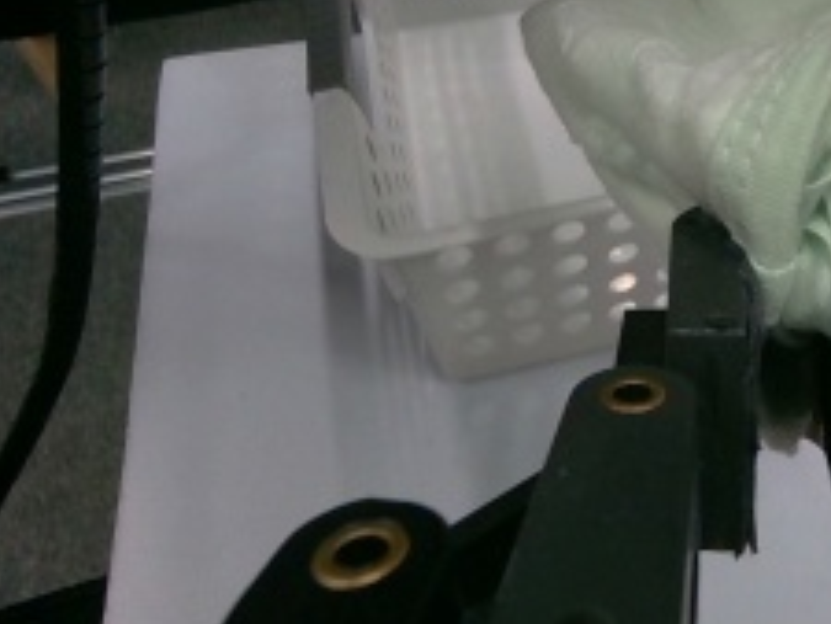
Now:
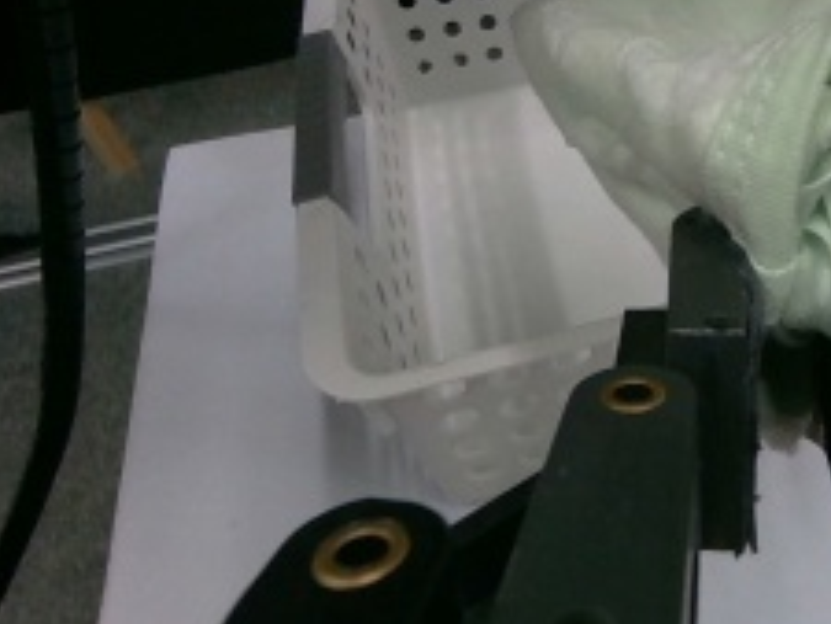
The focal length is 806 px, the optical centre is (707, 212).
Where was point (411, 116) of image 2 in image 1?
[402, 36]
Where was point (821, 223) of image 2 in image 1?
moved
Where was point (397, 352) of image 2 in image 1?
[401, 231]
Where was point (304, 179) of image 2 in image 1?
[318, 71]
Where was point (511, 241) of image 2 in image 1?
[499, 154]
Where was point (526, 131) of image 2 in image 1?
[511, 55]
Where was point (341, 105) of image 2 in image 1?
[347, 12]
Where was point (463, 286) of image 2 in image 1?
[454, 192]
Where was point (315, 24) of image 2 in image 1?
out of view
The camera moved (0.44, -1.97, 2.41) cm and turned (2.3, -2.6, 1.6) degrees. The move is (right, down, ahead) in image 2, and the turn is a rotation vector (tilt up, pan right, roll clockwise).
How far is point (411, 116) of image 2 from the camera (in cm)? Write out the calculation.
Same point in image 1: (402, 36)
Lens distortion: small
With the camera's turn undone = (402, 36) rotated by (-2.3, 2.6, -1.6) degrees = (441, 80)
Parallax in y = 80 − 116 = -36 px
Pixels from centre = 80 − 212 = -132 px
Depth = (focal length × move down − pixels from centre × move ahead) / parallax = (806 × (-1.97) − (-132) × 2.41) / (-36) = (-1587.82 − (-318.12)) / (-36) = -1269.7 / (-36) = 35.3 cm
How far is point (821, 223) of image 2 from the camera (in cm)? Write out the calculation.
Same point in image 1: it moved, so can't triangulate
Estimated depth ≈ 9.1 cm
